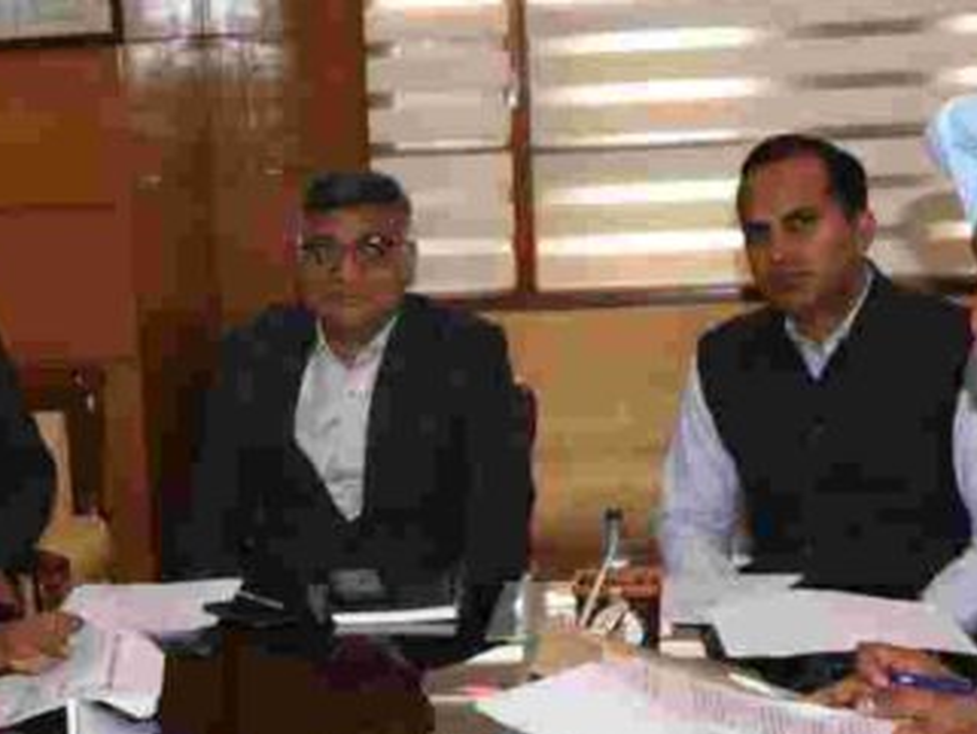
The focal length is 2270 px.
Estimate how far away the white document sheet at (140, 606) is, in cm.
303.7
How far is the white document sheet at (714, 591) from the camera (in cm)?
298.4
